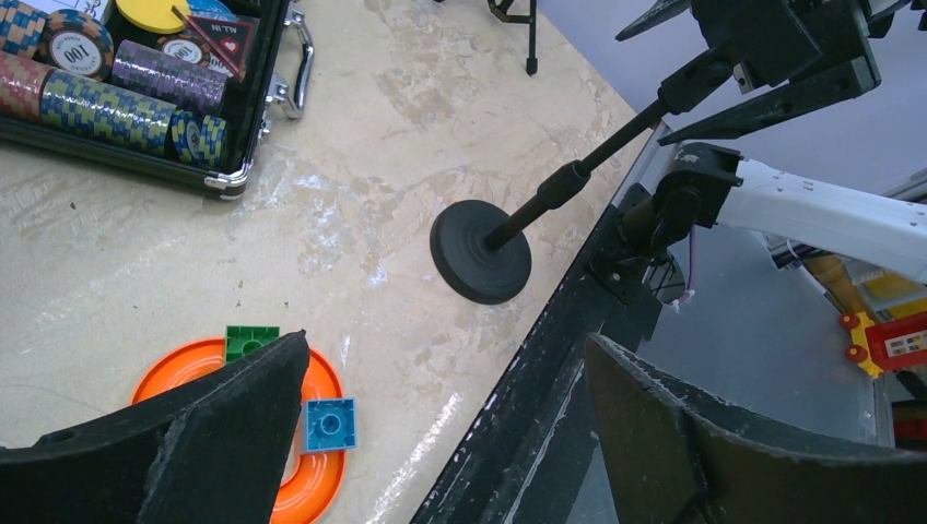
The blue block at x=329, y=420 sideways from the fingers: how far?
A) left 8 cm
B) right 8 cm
A) left 8 cm

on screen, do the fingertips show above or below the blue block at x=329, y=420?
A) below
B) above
B) above

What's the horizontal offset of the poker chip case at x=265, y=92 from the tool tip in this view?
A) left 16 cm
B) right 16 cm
A) left 16 cm

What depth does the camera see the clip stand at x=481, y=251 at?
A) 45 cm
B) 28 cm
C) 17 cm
A) 45 cm

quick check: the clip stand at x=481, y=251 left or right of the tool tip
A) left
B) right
B) right

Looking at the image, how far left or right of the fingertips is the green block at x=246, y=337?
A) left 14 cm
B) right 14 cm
A) left 14 cm

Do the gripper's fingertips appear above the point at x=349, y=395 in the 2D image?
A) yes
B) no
A) yes

